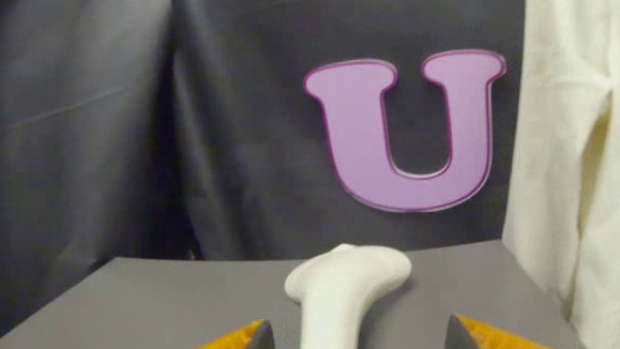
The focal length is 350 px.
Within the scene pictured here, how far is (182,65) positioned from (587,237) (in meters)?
0.654

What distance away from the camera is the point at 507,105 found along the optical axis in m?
0.515

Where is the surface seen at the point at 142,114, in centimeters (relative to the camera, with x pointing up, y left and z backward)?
(11.6, 28.8, -54.4)

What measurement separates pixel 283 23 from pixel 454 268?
1.756 feet

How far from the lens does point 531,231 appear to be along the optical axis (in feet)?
0.927

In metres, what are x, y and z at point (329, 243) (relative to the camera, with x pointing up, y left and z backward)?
(-0.155, -0.035, -0.673)

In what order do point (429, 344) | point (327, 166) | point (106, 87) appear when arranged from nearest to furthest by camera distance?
1. point (429, 344)
2. point (106, 87)
3. point (327, 166)

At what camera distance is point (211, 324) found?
0.278 m

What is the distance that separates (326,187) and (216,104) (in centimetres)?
26.8

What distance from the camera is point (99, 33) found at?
474 mm

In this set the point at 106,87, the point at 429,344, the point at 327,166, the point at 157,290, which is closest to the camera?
the point at 429,344

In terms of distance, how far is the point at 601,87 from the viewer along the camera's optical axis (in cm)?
18.9

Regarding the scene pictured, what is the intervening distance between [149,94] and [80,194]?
8.73 inches

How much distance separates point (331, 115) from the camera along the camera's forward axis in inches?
24.06

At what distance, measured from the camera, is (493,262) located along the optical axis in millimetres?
296

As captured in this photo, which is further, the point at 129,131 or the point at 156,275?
the point at 129,131

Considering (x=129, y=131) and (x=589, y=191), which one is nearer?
(x=589, y=191)

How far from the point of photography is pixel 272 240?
26.82 inches

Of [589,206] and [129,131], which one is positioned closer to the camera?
[589,206]

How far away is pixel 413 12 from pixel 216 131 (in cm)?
42.3

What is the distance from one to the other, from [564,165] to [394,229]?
1.396ft

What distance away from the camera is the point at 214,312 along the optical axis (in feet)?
0.976

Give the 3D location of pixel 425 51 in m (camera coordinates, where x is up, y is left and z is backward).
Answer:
(0.241, -0.190, -0.540)
